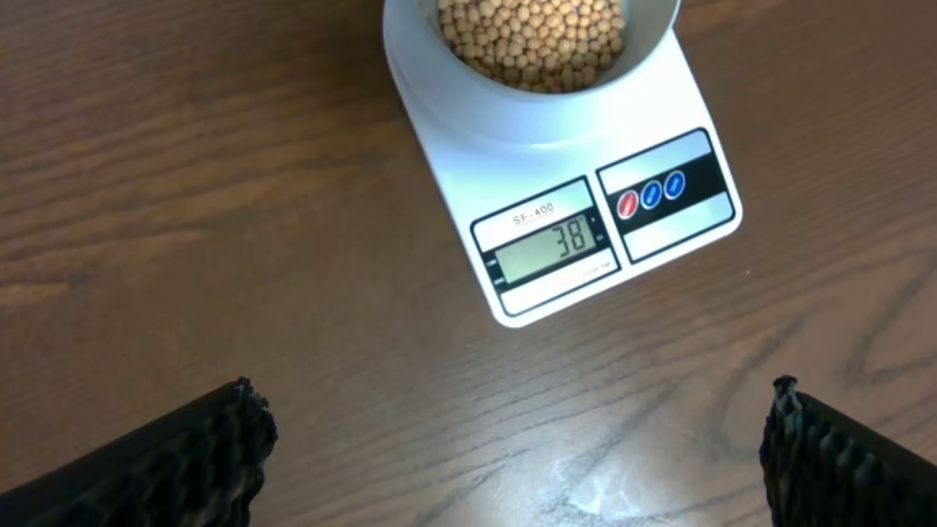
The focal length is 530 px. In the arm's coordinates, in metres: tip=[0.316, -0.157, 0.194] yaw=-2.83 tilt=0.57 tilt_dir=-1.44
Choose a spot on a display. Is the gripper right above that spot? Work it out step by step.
Display: pixel (559, 241)
Where the gripper would land: (477, 329)
Gap right in the image ~ 0.042 m
Gap up in the image ~ 0.048 m
Image right, in the arm's axes = (cos(yaw), sin(yaw)) = (cos(-2.83), sin(-2.83)) = (-0.952, -0.307)
Image up, in the arm's axes = (-sin(yaw), cos(yaw)) = (0.307, -0.952)
Move = gap right * image right + gap up * image up = 0.042 * (-0.952, -0.307) + 0.048 * (0.307, -0.952) = (-0.025, -0.059) m
Target = tip + move = (0.316, -0.157) + (-0.025, -0.059) = (0.291, -0.216) m
Length of the move = sqrt((-0.025)**2 + (-0.059)**2) = 0.064 m
Lined up (within 0.02 m)? 0.064 >= 0.02, so no
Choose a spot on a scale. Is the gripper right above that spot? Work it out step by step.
Scale: pixel (585, 177)
Where the gripper would land: (477, 329)
Gap right in the image ~ 0.055 m
Gap up in the image ~ 0.082 m
Image right, in the arm's axes = (cos(yaw), sin(yaw)) = (cos(-2.83), sin(-2.83)) = (-0.952, -0.307)
Image up, in the arm's axes = (-sin(yaw), cos(yaw)) = (0.307, -0.952)
Move = gap right * image right + gap up * image up = 0.055 * (-0.952, -0.307) + 0.082 * (0.307, -0.952) = (-0.027, -0.095) m
Target = tip + move = (0.316, -0.157) + (-0.027, -0.095) = (0.289, -0.252) m
Length of the move = sqrt((-0.027)**2 + (-0.095)**2) = 0.099 m
Lined up (within 0.02 m)? 0.099 >= 0.02, so no
